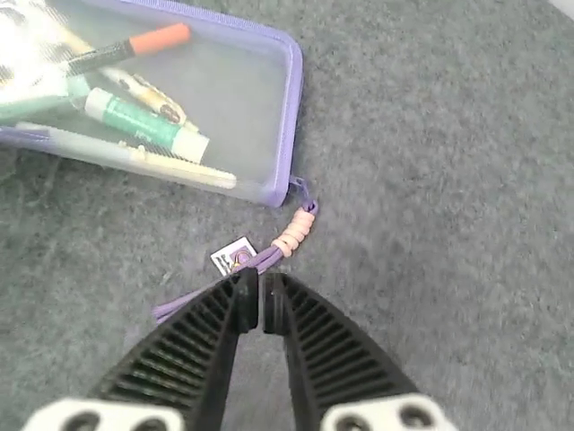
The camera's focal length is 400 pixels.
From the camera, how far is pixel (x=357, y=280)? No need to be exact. As far as I can tell, pixel (x=357, y=280) is 31 cm from the camera.
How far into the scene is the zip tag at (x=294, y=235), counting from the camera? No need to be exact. In camera coordinates, the zip tag at (x=294, y=235) has a depth of 30 cm.
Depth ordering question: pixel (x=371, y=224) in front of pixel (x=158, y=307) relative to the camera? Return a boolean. False
